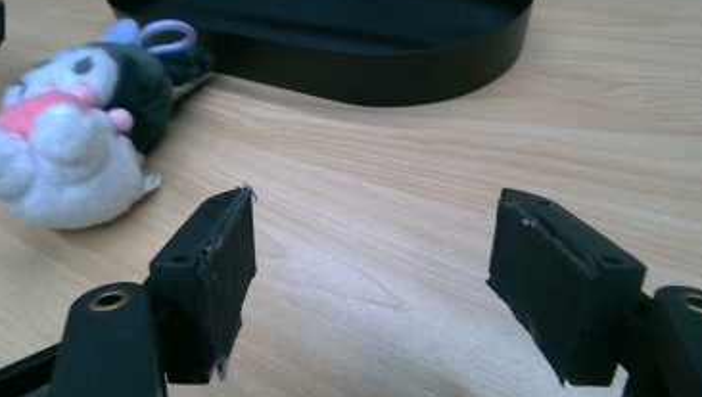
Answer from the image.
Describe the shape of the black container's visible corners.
The visible corners are smoothly rounded.
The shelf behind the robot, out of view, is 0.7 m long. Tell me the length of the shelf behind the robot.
0.7 m
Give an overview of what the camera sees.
A plush toy in white, dark green-black and pink lies at the left on a light wood-grain surface. A shallow black tray sits at the top of the view, partly cut off. Two dark gripper fingers reach in from the bottom with an empty gap between them.
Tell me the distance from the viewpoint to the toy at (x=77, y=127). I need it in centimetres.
I'd say 14.3 cm.
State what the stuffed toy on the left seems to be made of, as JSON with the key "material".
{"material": "plush fabric"}
